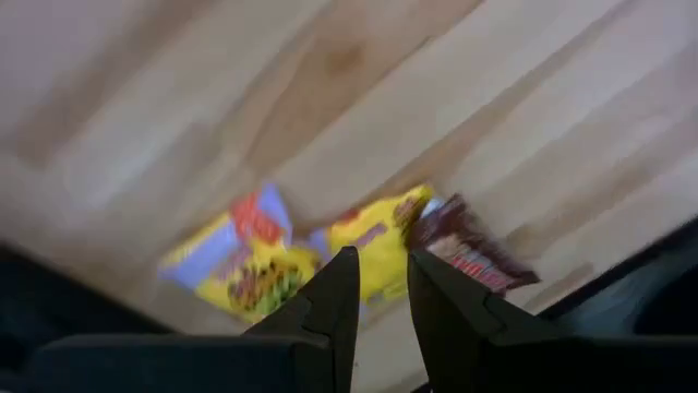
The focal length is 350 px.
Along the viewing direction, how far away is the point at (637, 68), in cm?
About 19.7 centimeters.
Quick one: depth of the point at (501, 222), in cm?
Around 23.6 centimeters.
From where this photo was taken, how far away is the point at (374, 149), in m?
Around 0.190 meters.
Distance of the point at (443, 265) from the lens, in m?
0.091 meters, roughly.
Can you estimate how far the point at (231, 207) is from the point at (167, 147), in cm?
Estimated: 4.4 centimeters.
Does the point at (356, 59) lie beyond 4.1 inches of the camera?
Yes.
